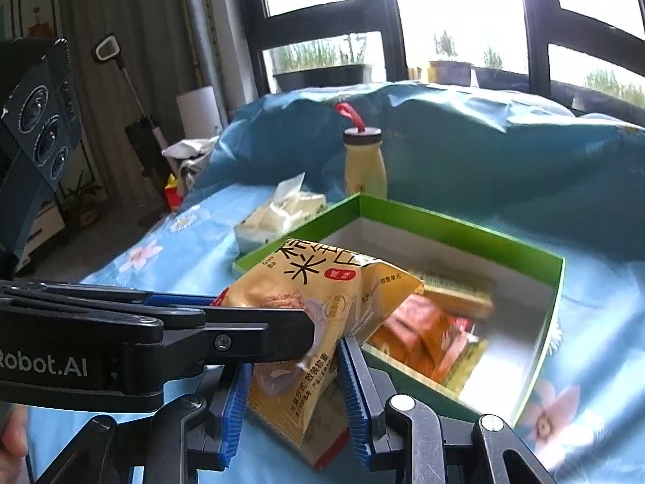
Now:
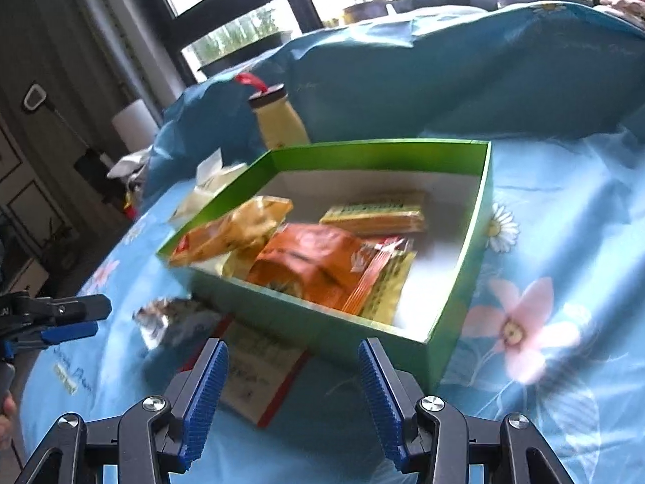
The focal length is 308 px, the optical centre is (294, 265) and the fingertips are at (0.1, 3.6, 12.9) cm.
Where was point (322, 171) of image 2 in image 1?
[403, 231]
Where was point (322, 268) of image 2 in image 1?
[422, 341]
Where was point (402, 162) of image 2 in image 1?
[480, 248]
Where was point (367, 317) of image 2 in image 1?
[443, 385]
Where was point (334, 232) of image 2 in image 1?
[433, 307]
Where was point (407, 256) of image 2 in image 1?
[480, 343]
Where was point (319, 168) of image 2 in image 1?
[400, 227]
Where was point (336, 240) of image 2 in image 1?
[435, 316]
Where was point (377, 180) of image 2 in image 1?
[451, 256]
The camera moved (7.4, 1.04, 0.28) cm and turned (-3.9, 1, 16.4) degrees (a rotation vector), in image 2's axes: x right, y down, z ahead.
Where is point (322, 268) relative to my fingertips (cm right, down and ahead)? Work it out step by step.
Same point in image 1: (422, 341)
Lens distortion: too large to triangulate
Depth by eye ≈ 19.0 cm
Right of the camera = (x - centre x) * depth / focal length = (322 - 294) * 19.0 / 308 = 1.7 cm
Down from the camera = (y - centre y) * depth / focal length = (268 - 265) * 19.0 / 308 = 0.2 cm
Offset = (right, down, depth) - fingertips = (1.7, 0.2, 19.0) - (0.1, 3.6, 12.9) = (1.6, -3.4, 6.1) cm
Would the fingertips close on that exact spot? no
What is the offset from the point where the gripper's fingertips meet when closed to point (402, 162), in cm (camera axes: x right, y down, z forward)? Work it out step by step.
Same point in image 1: (480, 248)
Lens distortion: too large to triangulate
Depth by eye ≈ 27.6 cm
Right of the camera ≈ 10.5 cm
Down from the camera ≈ -10.0 cm
Offset = (right, down, depth) - fingertips = (10.5, -10.0, 27.6) - (0.1, 3.6, 12.9) = (10.4, -13.6, 14.7) cm
Would the fingertips close on that exact spot? no
